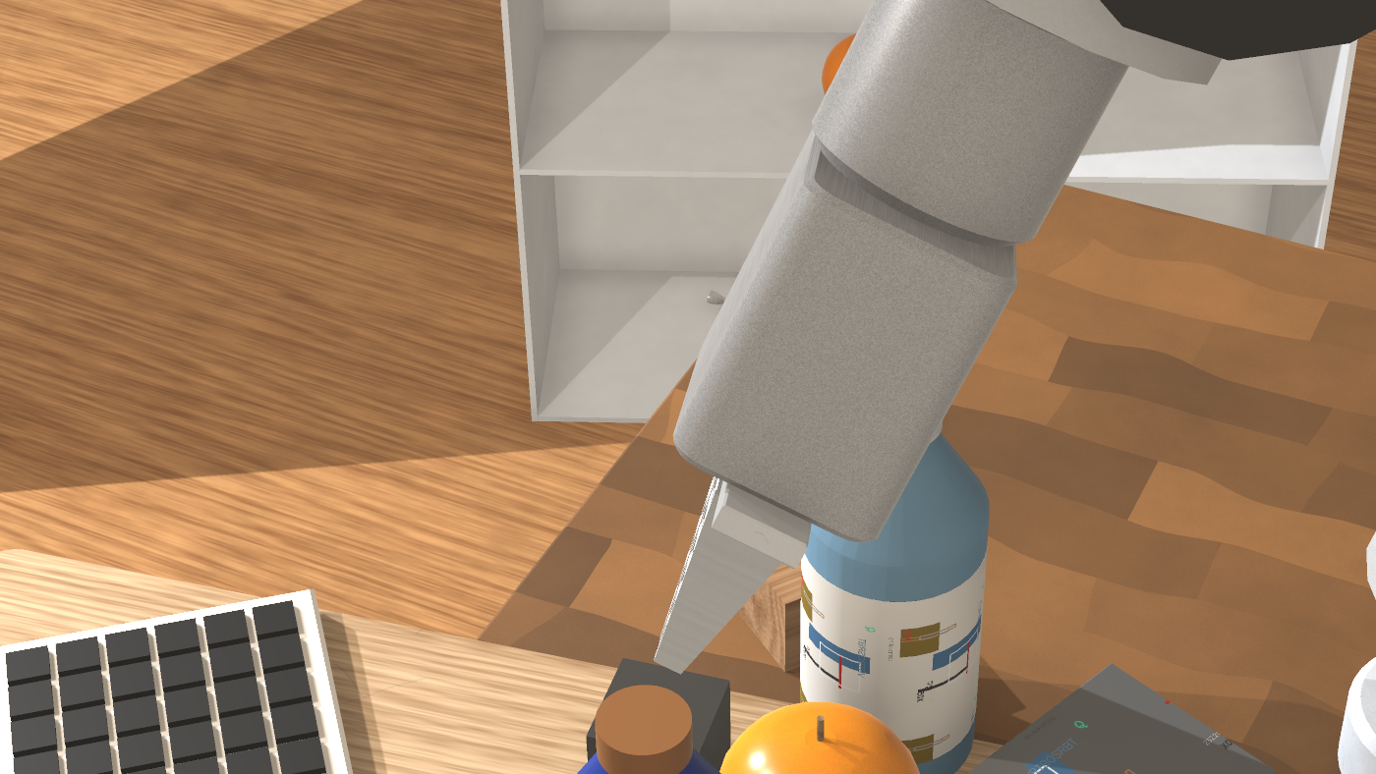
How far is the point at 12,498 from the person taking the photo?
235.3 cm

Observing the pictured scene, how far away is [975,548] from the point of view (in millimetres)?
914

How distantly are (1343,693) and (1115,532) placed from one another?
12.0cm

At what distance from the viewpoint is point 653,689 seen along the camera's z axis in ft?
2.701

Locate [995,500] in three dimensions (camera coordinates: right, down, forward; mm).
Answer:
(128, 47, 1101)

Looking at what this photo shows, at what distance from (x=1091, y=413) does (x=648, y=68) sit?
4.193 ft

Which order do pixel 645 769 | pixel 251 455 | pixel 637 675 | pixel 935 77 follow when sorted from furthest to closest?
pixel 251 455 > pixel 637 675 > pixel 645 769 > pixel 935 77

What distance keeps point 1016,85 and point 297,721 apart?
550mm

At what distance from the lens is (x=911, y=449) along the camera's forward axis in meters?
0.528

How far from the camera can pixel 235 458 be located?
7.843 feet

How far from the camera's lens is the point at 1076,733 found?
37.71 inches

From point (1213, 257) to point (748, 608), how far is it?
0.328 m

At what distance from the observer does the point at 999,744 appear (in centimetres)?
99.4

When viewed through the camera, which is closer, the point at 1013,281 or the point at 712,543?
the point at 1013,281

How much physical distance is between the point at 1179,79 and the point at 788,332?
9.0cm

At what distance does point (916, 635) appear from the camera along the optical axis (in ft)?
3.026

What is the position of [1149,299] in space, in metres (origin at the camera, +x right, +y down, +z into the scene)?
(0.211, -0.040, 1.207)

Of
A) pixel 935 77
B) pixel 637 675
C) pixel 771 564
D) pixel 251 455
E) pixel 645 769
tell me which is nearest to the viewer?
pixel 935 77

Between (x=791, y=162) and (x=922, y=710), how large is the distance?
1336mm

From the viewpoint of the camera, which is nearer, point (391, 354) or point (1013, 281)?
point (1013, 281)

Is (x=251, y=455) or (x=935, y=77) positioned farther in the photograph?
(x=251, y=455)

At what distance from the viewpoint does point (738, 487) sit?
1.753 ft

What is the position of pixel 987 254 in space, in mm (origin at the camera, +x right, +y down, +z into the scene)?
(59, -26, 525)
